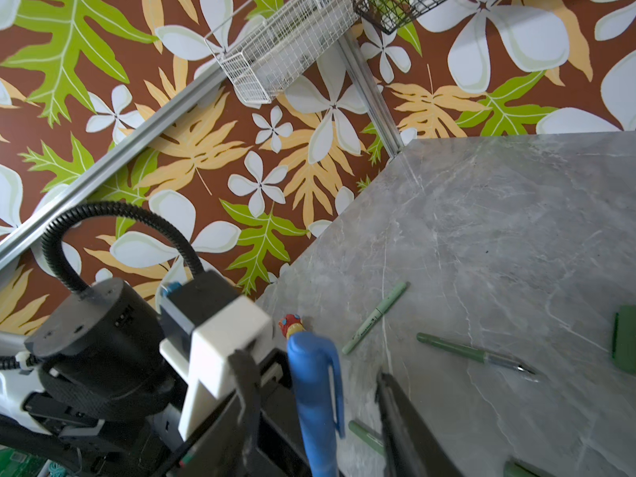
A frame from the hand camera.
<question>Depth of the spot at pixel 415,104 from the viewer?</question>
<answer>64.6 cm</answer>
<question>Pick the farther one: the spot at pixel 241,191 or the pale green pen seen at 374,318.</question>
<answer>the spot at pixel 241,191</answer>
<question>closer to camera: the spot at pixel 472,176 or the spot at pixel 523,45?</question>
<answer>the spot at pixel 523,45</answer>
